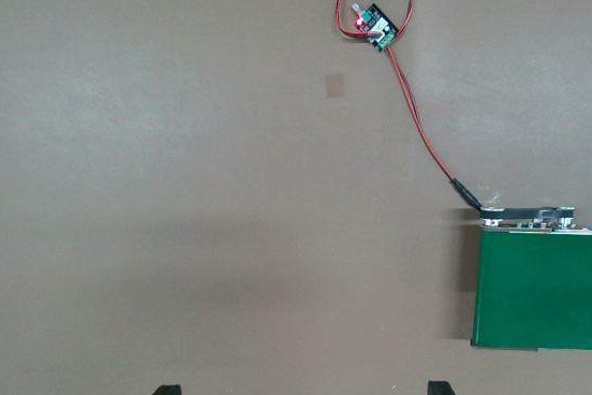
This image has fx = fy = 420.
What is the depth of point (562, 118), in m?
0.531
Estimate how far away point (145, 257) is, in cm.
60.7
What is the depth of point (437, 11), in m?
0.517
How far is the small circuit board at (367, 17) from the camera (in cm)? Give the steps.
True span ≈ 6.3 cm
Edge pixels: (356, 4), (389, 42)
Span in pixels = √((389 - 356)² + (42 - 4)²) = 50 px
Distance = focal length · true span / span in pixels = 420 · 6.3 / 50 = 52.9 cm
